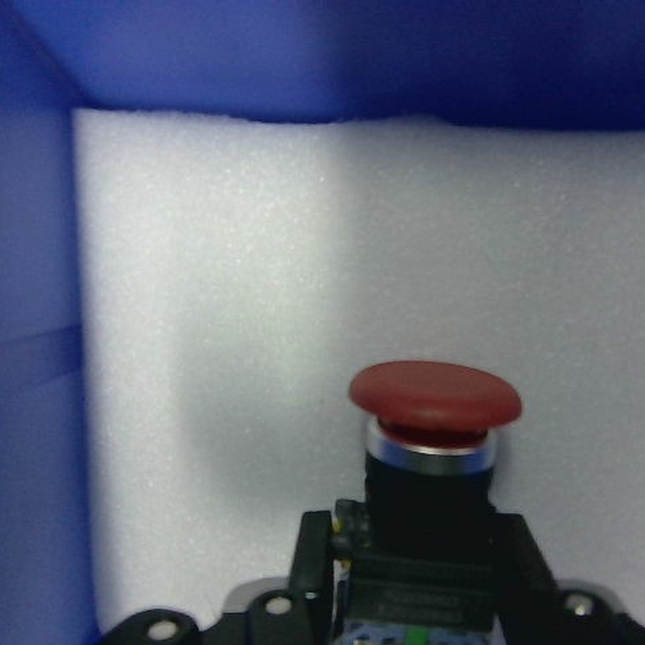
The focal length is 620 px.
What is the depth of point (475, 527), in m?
0.134
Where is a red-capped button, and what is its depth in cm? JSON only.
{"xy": [425, 395], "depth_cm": 13.1}
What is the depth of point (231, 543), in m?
0.165
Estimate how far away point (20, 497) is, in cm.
13.5
